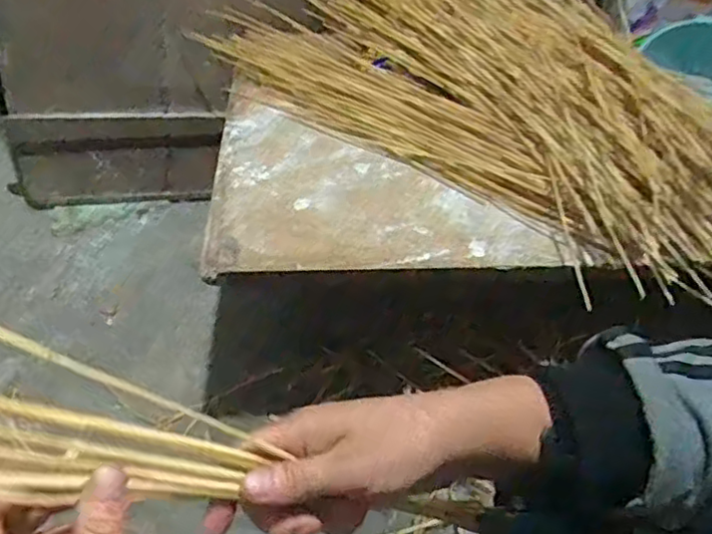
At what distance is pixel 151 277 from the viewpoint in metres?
1.222

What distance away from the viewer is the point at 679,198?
2.484 feet

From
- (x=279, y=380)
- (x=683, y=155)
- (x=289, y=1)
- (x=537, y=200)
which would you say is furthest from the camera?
(x=289, y=1)

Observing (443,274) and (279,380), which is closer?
(443,274)

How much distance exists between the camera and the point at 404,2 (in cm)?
107.8

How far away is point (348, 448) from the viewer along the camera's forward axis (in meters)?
0.342

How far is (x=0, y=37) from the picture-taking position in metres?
1.248

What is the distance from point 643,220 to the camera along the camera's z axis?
0.755 metres

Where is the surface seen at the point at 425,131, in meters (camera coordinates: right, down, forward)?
(0.097, -0.191, 0.961)

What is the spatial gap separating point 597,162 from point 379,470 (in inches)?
23.38

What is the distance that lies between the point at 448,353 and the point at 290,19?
1.984 feet

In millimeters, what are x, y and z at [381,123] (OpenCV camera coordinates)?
(36, -206, 979)

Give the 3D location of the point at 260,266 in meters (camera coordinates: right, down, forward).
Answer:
(-0.109, -0.001, 0.785)

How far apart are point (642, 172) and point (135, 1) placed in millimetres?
885

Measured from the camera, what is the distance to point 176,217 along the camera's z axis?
4.426 ft

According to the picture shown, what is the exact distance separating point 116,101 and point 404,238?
78.6cm

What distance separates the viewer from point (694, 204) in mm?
754

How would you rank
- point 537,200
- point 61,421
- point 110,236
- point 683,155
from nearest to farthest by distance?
point 61,421, point 683,155, point 537,200, point 110,236

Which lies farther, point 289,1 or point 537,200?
point 289,1

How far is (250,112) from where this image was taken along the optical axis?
40.48 inches

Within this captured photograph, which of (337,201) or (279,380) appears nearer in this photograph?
(337,201)

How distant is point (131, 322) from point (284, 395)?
24.6 cm

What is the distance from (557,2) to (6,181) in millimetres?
1118
